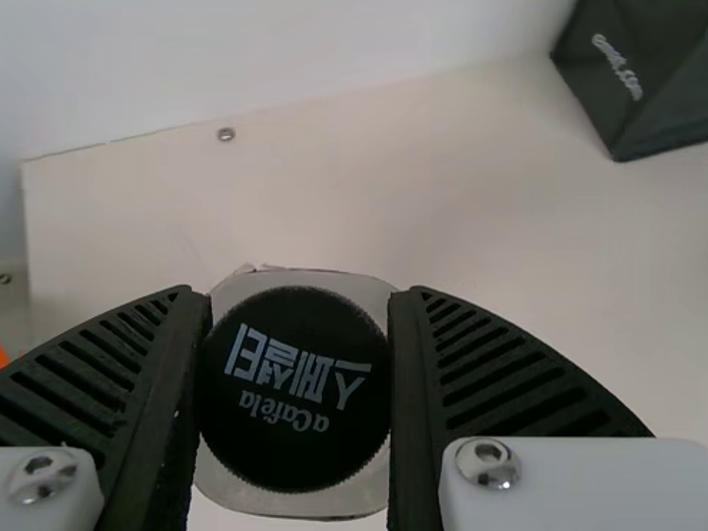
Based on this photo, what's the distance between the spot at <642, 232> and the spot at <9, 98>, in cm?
approximately 49.6 cm

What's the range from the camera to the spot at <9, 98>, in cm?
approximately 38.8 cm

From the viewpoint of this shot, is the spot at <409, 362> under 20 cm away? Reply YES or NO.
YES

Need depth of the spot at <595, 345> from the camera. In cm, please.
approximately 41.5 cm

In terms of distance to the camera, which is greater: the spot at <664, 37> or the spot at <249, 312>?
the spot at <664, 37>

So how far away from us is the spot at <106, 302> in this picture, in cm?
approximately 40.8 cm

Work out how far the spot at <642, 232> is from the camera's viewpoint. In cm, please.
approximately 45.5 cm

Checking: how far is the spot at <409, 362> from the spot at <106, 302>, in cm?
approximately 36.5 cm

